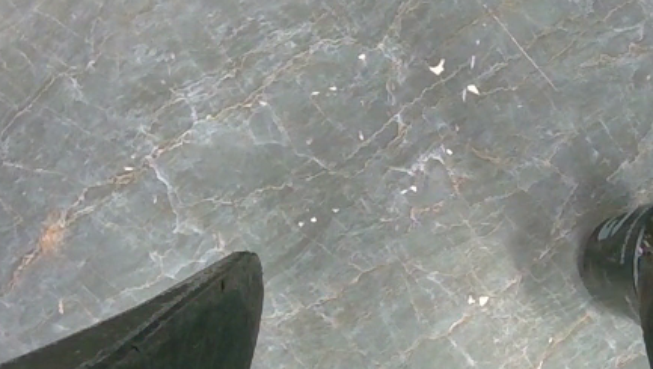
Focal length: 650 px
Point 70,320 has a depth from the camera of 37.0cm.
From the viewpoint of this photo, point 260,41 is 39.0cm away.
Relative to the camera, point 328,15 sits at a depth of 39.4cm.
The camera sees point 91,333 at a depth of 10.7cm.
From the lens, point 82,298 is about 37.1cm away.
